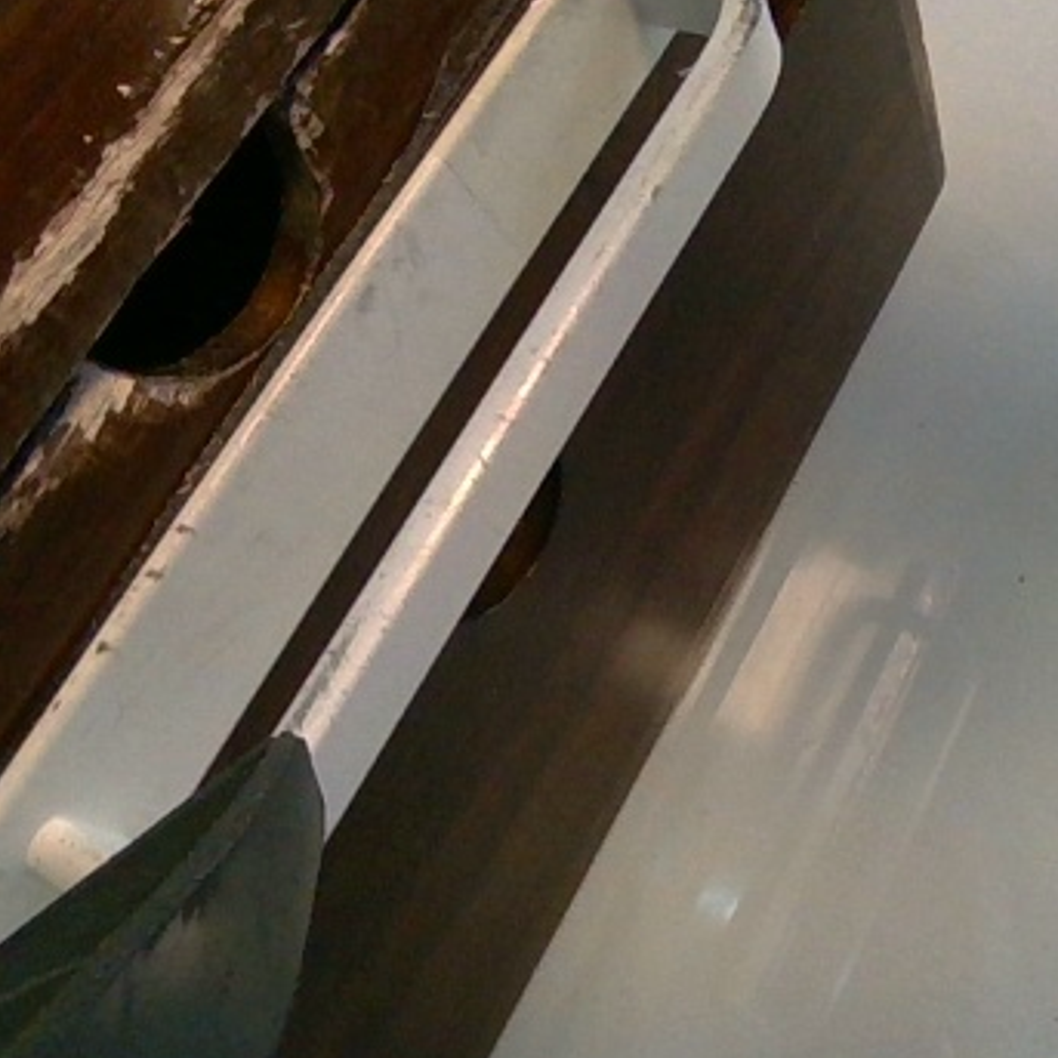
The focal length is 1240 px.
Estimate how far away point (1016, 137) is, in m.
0.381
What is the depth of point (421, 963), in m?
0.254
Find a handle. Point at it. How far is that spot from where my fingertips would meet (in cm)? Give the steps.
Where the fingertips would meet: pixel (793, 783), depth: about 10.2 cm
Handle: pixel (121, 744), depth: about 15.8 cm
Forward = object depth - fingertip depth = 15.8 - 10.2 = 5.6 cm
Right of the fingertips: about -8.1 cm
Down from the fingertips: about 0.7 cm
Straight-line distance = sqrt(forward^2 + right^2 + down^2) = sqrt(5.6^2 + (-8.1)^2 + 0.7^2) = 9.9 cm
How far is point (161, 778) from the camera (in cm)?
16.4
